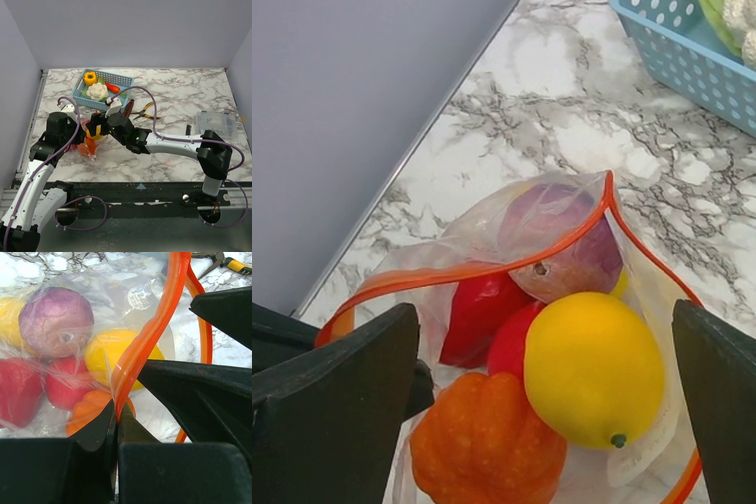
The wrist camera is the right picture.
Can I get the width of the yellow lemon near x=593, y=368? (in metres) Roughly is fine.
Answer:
0.06 metres
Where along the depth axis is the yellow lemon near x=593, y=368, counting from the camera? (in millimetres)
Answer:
197 millimetres
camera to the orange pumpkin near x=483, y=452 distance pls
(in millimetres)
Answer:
219 millimetres
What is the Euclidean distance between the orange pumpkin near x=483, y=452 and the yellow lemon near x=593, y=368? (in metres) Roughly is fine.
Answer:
0.07 metres
